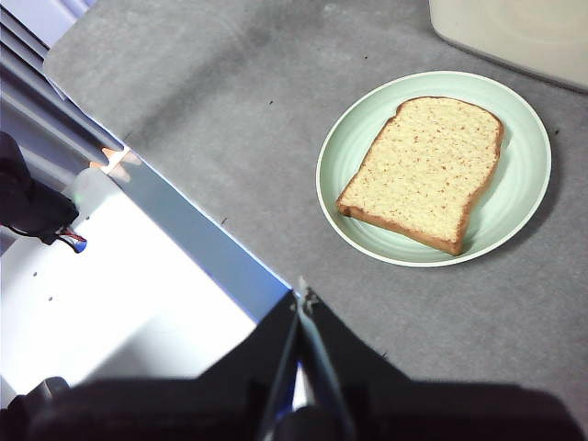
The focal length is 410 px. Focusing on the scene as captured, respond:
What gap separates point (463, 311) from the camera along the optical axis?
332 millimetres

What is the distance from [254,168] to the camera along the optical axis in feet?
1.523

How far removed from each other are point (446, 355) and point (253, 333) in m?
0.269

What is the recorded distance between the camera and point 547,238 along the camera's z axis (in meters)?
0.333

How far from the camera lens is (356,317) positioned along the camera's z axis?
0.361 metres

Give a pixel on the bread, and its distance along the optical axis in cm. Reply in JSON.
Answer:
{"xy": [424, 171], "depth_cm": 36.6}

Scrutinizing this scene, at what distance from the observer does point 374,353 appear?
0.298 ft

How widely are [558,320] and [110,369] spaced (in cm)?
40.5

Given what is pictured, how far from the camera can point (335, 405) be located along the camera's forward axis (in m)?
0.080

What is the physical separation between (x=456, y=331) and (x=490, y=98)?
0.210 meters

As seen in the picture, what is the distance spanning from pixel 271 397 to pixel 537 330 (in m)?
0.297

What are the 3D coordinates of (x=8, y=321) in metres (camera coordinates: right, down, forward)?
(-0.347, 0.121, 0.492)

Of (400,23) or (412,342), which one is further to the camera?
(400,23)

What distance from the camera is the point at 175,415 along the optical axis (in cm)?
5.2

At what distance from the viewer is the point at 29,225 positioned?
471 millimetres

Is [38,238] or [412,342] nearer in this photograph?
[412,342]

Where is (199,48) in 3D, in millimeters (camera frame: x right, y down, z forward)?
(-142, -240, 583)

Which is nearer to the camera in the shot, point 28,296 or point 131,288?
point 131,288
